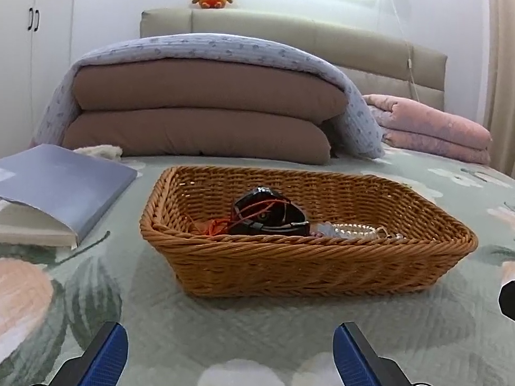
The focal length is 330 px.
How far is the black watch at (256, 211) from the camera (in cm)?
29.7
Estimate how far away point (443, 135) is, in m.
1.18
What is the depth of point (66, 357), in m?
0.18
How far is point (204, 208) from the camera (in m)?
0.36
